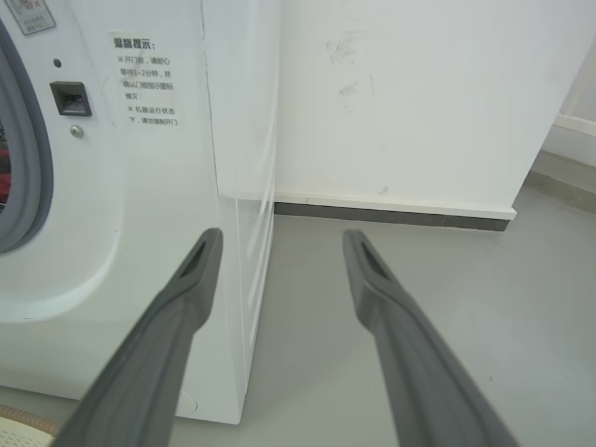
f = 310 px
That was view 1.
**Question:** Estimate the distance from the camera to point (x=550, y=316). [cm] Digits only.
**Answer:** 70.6

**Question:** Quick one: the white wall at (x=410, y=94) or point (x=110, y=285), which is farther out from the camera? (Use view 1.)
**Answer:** white wall at (x=410, y=94)

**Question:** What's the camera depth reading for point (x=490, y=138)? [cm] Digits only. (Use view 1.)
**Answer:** 79.1

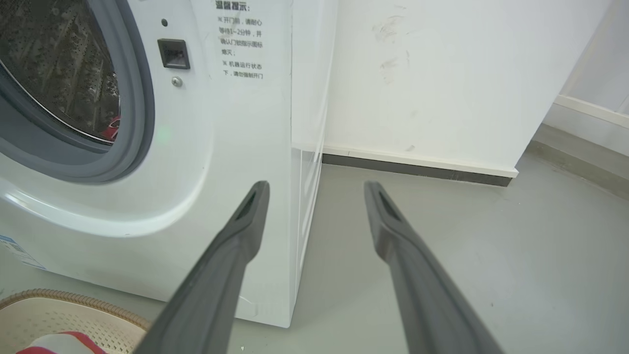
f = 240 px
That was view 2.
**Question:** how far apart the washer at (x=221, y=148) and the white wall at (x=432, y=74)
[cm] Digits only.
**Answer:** 71.1

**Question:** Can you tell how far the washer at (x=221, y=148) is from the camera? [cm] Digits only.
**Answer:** 21.7

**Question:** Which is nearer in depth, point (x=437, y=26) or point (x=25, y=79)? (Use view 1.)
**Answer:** point (x=25, y=79)

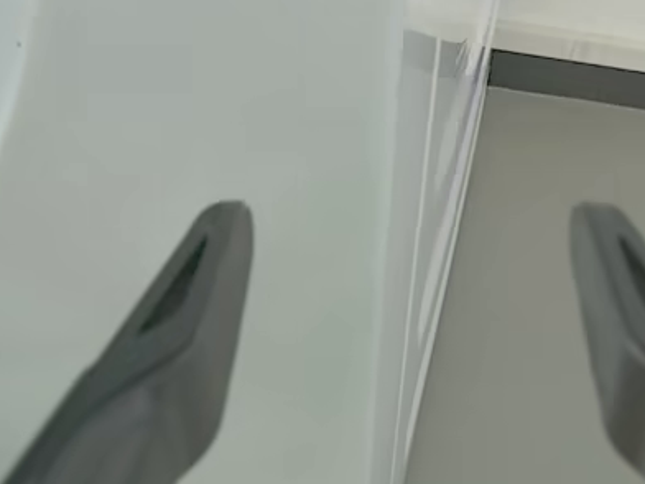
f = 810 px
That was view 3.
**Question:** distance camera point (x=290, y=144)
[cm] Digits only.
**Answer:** 17.6

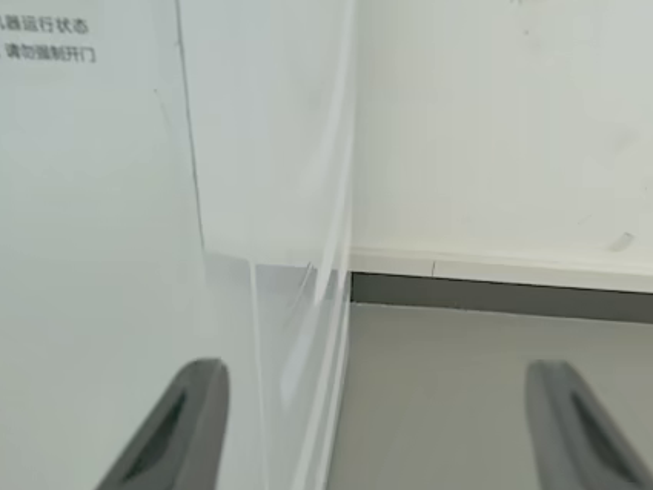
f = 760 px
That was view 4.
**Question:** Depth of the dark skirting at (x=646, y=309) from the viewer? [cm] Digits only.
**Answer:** 88.8

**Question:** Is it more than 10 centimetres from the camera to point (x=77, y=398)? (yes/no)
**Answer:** Yes

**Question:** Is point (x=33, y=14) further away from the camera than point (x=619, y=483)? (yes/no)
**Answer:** Yes

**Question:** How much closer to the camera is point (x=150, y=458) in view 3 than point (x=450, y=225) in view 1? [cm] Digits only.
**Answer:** 86.4

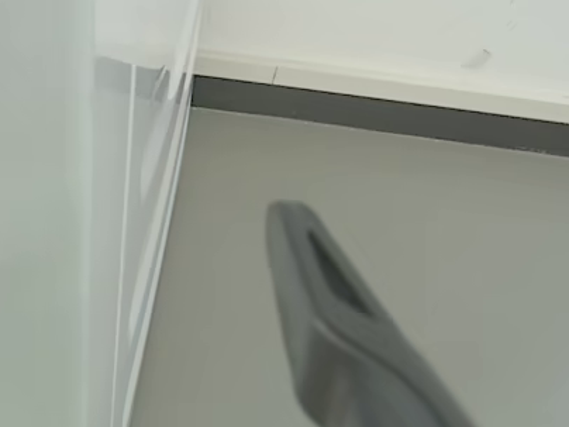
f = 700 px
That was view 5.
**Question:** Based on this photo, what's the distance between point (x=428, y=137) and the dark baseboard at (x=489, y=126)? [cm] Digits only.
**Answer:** 6.6

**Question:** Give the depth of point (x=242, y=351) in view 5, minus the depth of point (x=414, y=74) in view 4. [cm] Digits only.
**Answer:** -21.4

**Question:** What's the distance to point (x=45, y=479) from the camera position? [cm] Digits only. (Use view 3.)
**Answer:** 7.4

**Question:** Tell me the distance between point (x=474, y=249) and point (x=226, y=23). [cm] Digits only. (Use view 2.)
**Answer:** 76.8

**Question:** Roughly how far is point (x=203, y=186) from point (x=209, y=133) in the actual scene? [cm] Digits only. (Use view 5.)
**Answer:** 9.7

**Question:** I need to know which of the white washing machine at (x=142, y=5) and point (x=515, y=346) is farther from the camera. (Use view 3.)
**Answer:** point (x=515, y=346)

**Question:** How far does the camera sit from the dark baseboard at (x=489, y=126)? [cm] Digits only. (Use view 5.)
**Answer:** 86.7

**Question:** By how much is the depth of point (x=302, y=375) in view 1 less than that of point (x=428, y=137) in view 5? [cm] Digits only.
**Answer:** 33.0

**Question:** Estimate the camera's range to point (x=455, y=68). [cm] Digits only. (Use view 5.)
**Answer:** 82.1

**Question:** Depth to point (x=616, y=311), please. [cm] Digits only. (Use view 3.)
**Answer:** 8.9

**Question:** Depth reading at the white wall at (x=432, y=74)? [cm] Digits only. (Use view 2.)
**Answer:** 70.9

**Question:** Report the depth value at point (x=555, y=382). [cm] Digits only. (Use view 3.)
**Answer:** 58.2

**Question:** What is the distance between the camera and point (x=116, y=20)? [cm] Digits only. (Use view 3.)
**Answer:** 16.5

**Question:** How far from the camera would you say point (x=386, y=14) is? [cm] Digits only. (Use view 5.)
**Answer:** 78.4

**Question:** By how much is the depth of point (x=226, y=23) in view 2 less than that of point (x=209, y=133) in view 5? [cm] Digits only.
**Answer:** 66.3

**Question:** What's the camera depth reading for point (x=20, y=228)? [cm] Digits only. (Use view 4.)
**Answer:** 21.8

